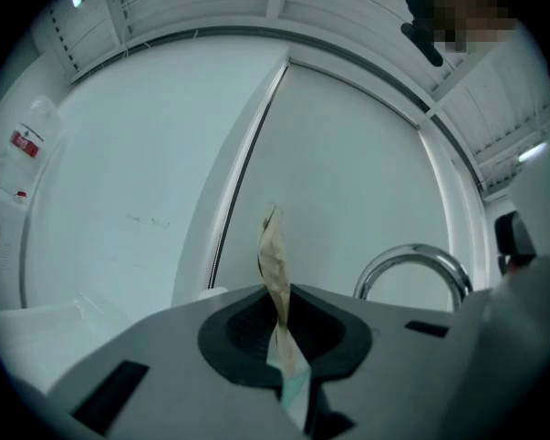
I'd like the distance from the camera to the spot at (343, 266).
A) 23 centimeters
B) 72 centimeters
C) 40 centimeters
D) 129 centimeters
C
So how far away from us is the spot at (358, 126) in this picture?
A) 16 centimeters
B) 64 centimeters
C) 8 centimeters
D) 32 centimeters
B
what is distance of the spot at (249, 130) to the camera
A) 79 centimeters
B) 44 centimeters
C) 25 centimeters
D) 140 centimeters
B
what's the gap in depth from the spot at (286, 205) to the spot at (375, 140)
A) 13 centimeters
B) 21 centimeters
B
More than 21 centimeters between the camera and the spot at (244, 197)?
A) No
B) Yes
B
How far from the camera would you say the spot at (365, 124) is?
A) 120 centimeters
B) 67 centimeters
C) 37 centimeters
B
